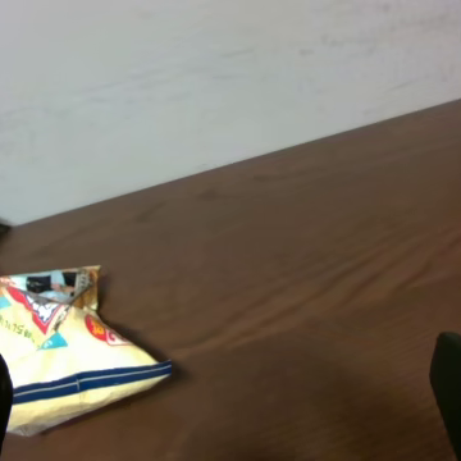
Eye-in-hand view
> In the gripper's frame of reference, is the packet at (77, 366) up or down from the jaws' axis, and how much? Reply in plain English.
Go 12.3 centimeters down.
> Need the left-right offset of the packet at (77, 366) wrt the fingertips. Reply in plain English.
Just about 8.7 centimeters to the left.
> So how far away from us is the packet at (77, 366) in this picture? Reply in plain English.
It's about 27.0 centimeters away.
